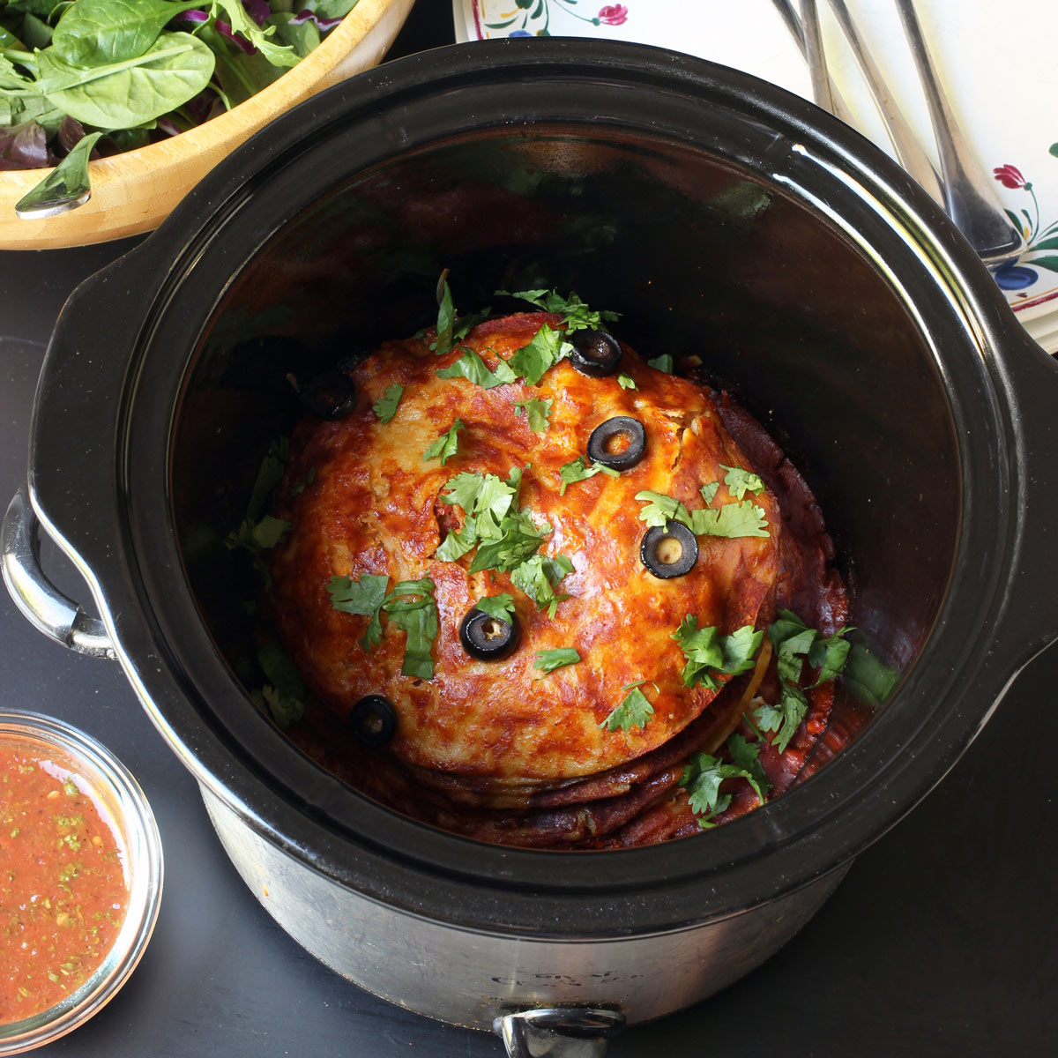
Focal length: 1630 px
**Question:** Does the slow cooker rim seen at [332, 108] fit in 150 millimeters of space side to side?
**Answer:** No.

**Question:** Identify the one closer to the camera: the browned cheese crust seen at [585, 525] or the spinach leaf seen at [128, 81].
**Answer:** The browned cheese crust.

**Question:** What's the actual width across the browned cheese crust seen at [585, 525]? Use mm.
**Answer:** 151 millimeters.

